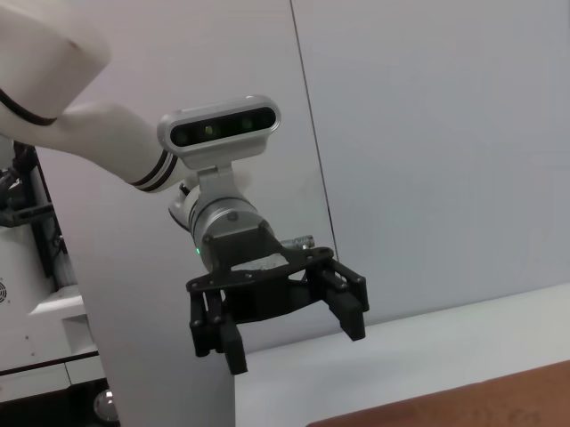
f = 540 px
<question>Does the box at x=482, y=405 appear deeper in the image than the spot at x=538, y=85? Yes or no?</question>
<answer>No.</answer>
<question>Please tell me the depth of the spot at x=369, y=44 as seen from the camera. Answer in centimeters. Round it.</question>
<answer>Approx. 77 centimeters.</answer>
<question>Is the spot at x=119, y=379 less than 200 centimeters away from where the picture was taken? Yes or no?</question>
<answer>Yes.</answer>
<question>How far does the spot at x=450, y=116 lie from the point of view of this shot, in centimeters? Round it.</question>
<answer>Approx. 80 centimeters.</answer>
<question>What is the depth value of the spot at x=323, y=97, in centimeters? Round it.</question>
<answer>Approx. 78 centimeters.</answer>
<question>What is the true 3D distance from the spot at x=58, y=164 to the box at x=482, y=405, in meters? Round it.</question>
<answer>Approx. 0.63 meters.</answer>
